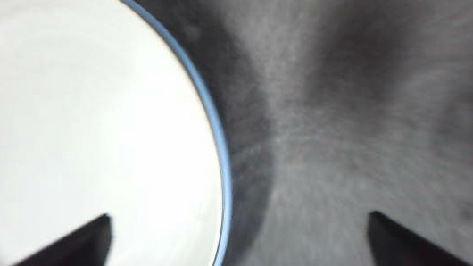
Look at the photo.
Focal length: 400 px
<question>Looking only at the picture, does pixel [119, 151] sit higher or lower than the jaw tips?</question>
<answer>Higher.</answer>
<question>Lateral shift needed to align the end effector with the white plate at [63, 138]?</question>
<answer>Left 9.7 centimeters.</answer>
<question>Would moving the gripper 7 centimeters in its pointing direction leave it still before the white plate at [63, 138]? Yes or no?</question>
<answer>Yes.</answer>
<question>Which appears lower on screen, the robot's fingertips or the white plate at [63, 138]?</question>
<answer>The robot's fingertips.</answer>
